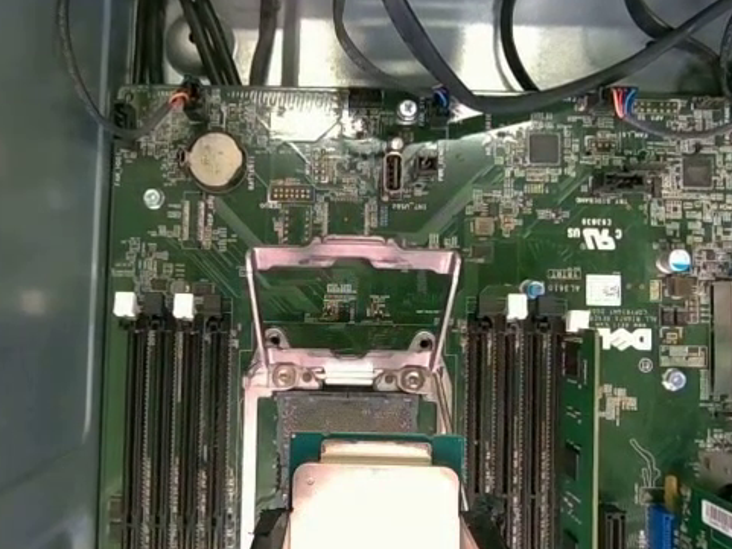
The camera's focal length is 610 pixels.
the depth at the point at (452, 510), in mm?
150 millimetres.

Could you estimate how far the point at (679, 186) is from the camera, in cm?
23.1 centimetres.

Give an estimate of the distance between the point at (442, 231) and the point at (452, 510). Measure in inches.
4.2 inches.

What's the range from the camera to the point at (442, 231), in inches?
8.9 inches.

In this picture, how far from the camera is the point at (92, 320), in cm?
21.2 centimetres.

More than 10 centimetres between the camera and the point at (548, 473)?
Yes.

